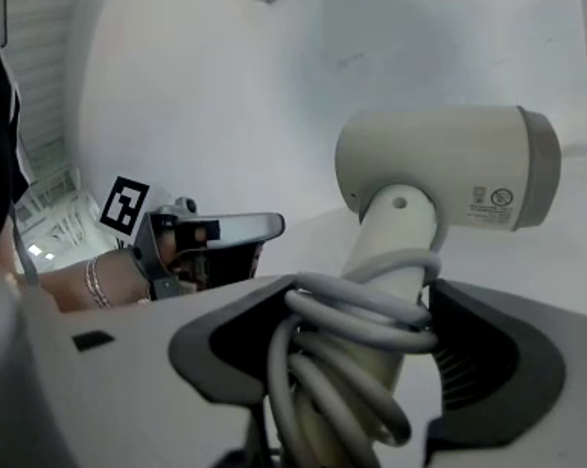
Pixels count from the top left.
how far away is the surface at 344,344 from the camera in this shot
~76 mm
I'd like the distance from the camera to the barrel seen at 449,164.
~77 mm
Quick one: depth of the surface at 566,139?
~208 mm
Of the surface at 373,76 and the surface at 516,166, which lies nearer to the camera?
The surface at 516,166
Find which of the surface at 298,249 and the surface at 379,5 lies farther from the camera.
The surface at 298,249
camera to the surface at 528,12 distance pls
~121 mm
